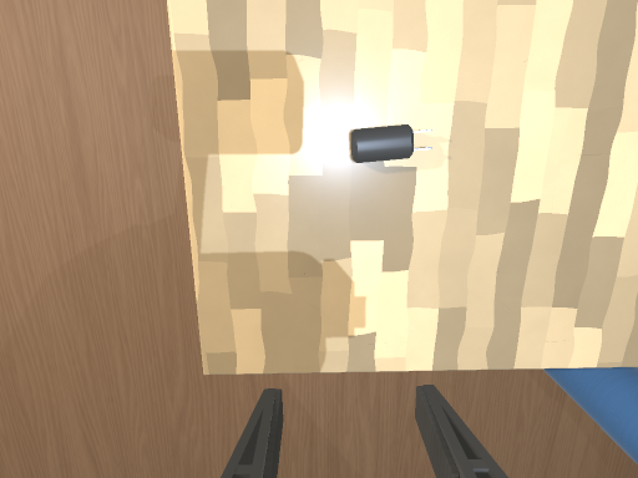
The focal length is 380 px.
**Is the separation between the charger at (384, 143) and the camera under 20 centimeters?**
No

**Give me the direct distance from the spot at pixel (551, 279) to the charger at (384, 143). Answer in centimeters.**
~19.4 centimeters

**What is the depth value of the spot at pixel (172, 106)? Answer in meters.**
~0.925 meters

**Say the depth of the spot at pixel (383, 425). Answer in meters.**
~1.197 meters

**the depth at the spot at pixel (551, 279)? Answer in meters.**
~0.326 meters

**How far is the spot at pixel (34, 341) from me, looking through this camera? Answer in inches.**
~42.8 inches

